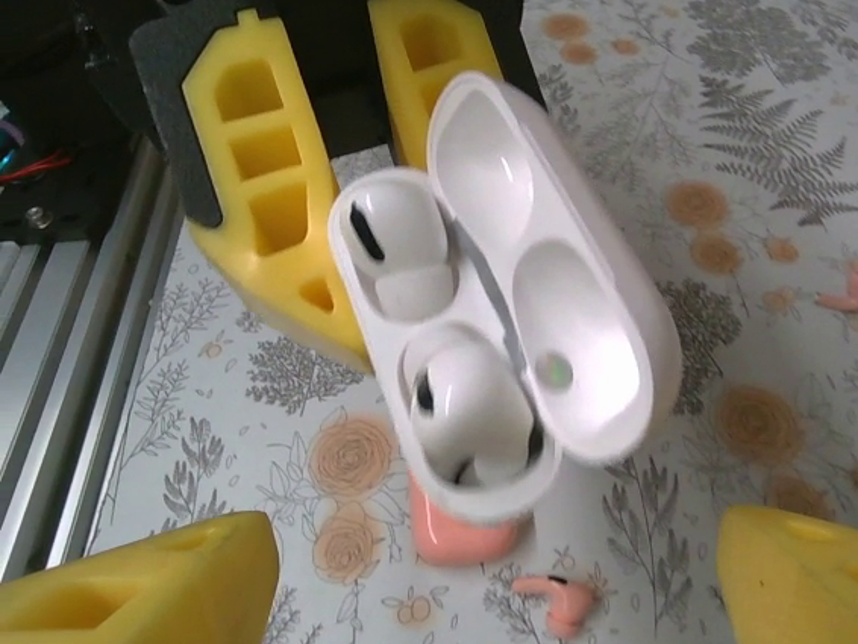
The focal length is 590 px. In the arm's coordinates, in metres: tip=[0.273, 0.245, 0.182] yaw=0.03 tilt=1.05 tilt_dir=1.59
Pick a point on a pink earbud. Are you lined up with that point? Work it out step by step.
Pink earbud: at (570, 599)
Spot straight below the gripper: (497, 537)
Offset right in the picture ≈ 0.031 m
Offset up in the picture ≈ 0.016 m, ignoring height (the point only appears below the landing spot because of the viewpoint)
Picture right, in the arm's axes = (cos(yaw), sin(yaw)) = (cos(0.03), sin(0.03)) = (1.000, 0.030)
Picture up, in the arm's axes = (-sin(yaw), cos(yaw)) = (-0.030, 1.000)
Move = offset right × picture right + offset up × picture up = 0.031 × (1.000, 0.030) + 0.016 × (-0.030, 1.000) = (0.031, 0.017) m
Target = tip + move = (0.273, 0.245) + (0.031, 0.017) = (0.304, 0.262) m
Length of the move = √(0.031² + 0.017²) = 0.035 m
Lined up (within 0.02 m)? 0.035 ≥ 0.02, so no
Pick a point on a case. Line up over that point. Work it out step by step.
Case: at (554, 288)
Spot straight below the gripper: (497, 537)
Offset right in the picture ≈ 0.007 m
Offset up in the picture ≈ 0.023 m
Picture right, in the arm's axes = (cos(yaw), sin(yaw)) = (cos(0.03), sin(0.03)) = (1.000, 0.030)
Picture up, in the arm's axes = (-sin(yaw), cos(yaw)) = (-0.030, 1.000)
Move = offset right × picture right + offset up × picture up = 0.007 × (1.000, 0.030) + 0.023 × (-0.030, 1.000) = (0.006, 0.023) m
Target = tip + move = (0.273, 0.245) + (0.006, 0.023) = (0.279, 0.268) m
Length of the move = √(0.006² + 0.023²) = 0.024 m
Lined up to begin with (within 0.02 m)? 0.024 ≥ 0.02, so no
